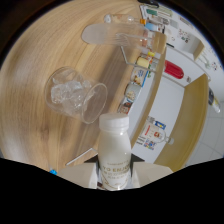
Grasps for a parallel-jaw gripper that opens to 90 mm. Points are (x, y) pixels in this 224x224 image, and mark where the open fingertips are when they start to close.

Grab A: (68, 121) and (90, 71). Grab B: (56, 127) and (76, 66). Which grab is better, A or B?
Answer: A

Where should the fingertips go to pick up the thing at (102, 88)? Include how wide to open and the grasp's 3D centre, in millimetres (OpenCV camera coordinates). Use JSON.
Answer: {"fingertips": [[68, 122], [90, 70]], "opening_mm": 87, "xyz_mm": [-50, -25, 122]}

